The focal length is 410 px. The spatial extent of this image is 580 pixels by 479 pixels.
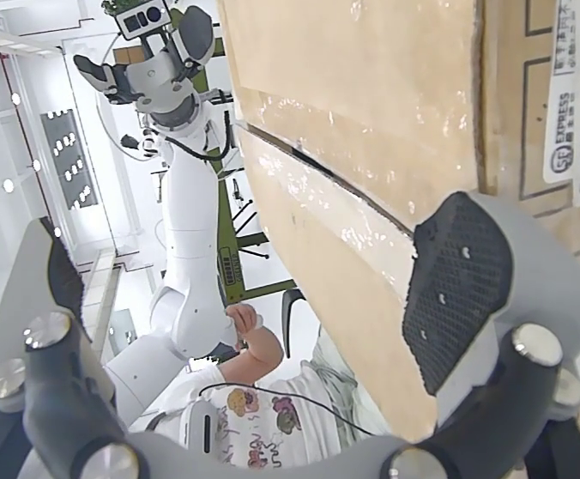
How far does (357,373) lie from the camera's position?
0.242 meters

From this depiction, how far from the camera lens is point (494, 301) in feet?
0.257

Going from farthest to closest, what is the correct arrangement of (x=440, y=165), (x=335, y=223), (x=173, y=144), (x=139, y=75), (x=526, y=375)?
(x=173, y=144)
(x=139, y=75)
(x=335, y=223)
(x=440, y=165)
(x=526, y=375)

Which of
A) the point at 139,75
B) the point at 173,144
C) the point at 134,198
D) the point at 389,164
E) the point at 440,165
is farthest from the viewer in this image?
the point at 134,198

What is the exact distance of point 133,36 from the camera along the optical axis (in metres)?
0.448

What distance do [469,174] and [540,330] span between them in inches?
1.53

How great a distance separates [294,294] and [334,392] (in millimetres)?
294

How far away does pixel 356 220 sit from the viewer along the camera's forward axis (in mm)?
174

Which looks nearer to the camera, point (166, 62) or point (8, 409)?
point (8, 409)

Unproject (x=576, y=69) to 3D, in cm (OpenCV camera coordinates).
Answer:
(6.3, -3.7, 8.5)

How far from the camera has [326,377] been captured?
37.27 inches

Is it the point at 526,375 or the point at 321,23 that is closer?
the point at 526,375

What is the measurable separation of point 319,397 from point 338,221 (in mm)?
794

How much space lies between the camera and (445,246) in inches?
3.61

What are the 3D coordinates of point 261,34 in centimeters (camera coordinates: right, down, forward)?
(-1.8, -11.6, 22.1)

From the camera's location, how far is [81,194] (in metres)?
6.792

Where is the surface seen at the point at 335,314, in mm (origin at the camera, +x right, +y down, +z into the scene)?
(25, 44, 246)

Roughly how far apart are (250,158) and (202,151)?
0.678ft

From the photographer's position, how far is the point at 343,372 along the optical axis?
2.970 ft

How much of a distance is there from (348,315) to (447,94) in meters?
0.149

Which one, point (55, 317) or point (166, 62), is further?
point (166, 62)

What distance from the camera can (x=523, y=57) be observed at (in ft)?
0.265

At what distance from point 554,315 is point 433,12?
0.068 metres
